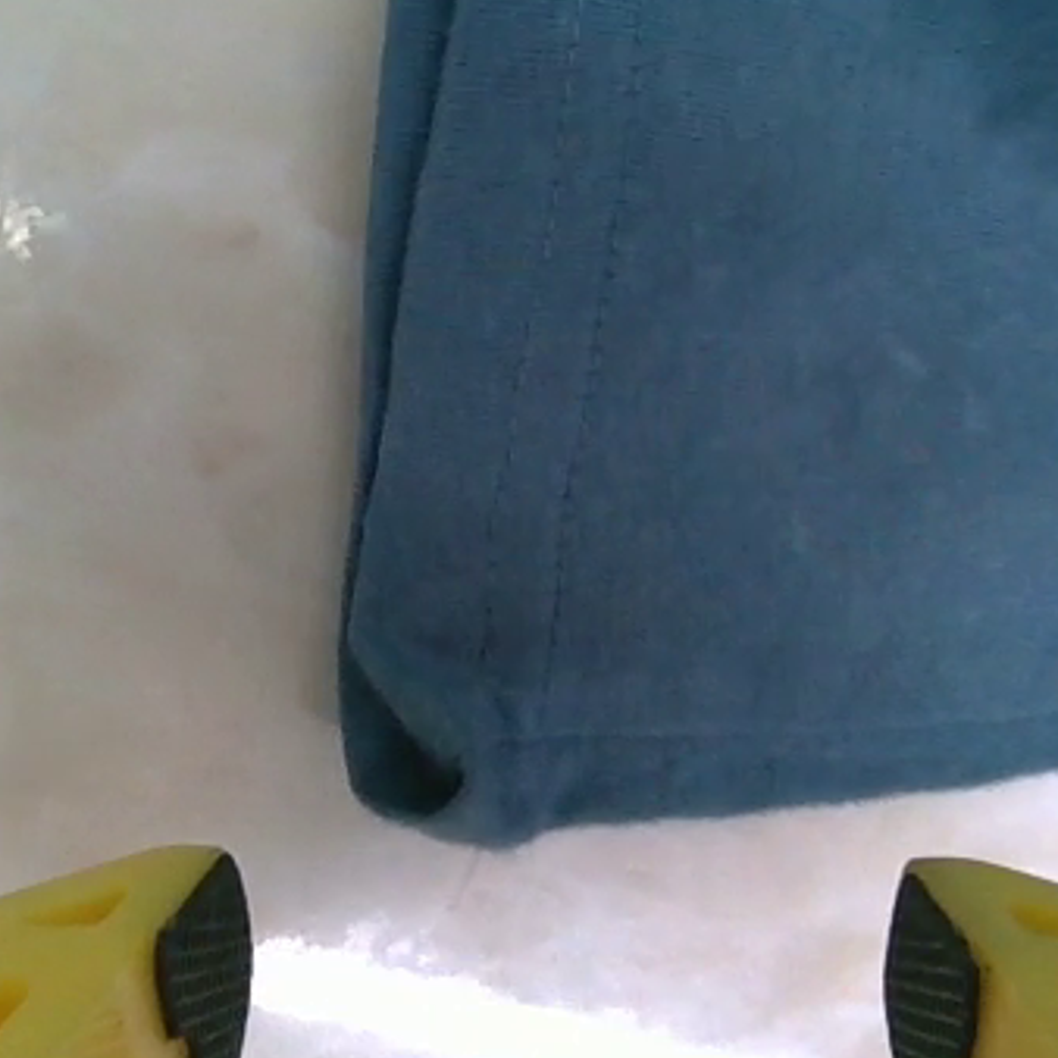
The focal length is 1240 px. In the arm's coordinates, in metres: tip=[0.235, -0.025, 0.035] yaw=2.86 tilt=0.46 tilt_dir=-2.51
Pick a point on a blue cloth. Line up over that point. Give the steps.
Blue cloth: pixel (971, 305)
Spot straight below the gripper: (505, 818)
Gap right in the image ≈ 0.047 m
Gap up in the image ≈ 0.047 m
Image right, in the arm's axes = (cos(yaw), sin(yaw)) = (cos(2.86), sin(2.86)) = (-0.961, 0.278)
Image up, in the arm's axes = (-sin(yaw), cos(yaw)) = (-0.278, -0.961)
Move = gap right × image right + gap up × image up = 0.047 × (-0.961, 0.278) + 0.047 × (-0.278, -0.961) = (-0.058, -0.032) m
Goal = tip + move = (0.235, -0.025) + (-0.058, -0.032) = (0.177, -0.057) m
Distance to move = √((-0.058)² + (-0.032)²) = 0.066 m
Lined up before moving (within 0.02 m)? 0.066 ≥ 0.02, so no
